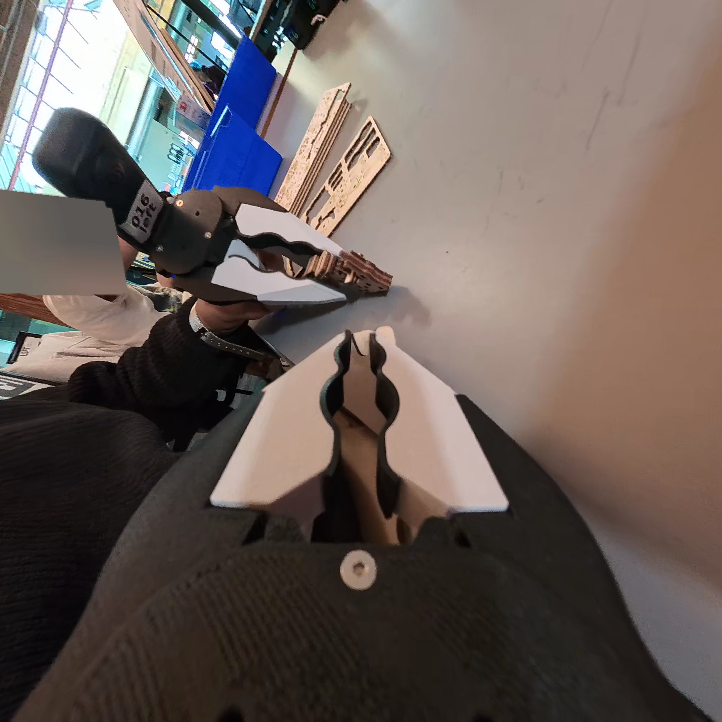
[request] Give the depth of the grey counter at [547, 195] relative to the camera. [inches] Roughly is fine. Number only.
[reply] 5
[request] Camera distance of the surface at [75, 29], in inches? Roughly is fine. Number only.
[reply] 162
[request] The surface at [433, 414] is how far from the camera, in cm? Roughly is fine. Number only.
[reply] 9
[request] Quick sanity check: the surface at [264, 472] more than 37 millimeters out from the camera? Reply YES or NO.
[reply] YES
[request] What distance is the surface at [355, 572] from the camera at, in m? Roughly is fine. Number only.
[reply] 0.05
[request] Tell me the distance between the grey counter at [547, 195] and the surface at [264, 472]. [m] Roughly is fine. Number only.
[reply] 0.16
